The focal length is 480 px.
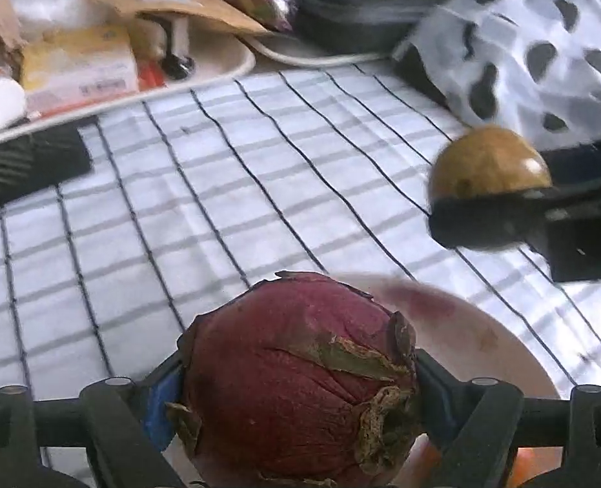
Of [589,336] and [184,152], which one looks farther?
[184,152]

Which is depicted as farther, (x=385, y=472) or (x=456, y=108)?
(x=456, y=108)

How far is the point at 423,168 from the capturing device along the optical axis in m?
0.381

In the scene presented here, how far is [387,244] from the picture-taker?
318 mm

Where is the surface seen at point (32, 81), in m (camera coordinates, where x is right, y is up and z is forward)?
(-0.244, 0.149, 0.371)

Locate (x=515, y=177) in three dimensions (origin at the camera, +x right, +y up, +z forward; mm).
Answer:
(83, 26, 171)

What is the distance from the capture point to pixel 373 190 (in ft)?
1.166

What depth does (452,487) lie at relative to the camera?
0.204 ft

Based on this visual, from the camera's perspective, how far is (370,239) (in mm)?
321

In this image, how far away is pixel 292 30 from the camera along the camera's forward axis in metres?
0.488

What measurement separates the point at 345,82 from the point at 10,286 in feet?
1.196

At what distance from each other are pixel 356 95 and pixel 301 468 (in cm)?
40.8

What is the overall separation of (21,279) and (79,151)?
0.411ft

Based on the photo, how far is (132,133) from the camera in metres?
0.381

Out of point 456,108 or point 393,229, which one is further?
point 456,108

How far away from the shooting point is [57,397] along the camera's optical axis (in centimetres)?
21.9

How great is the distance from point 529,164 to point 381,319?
0.330 feet
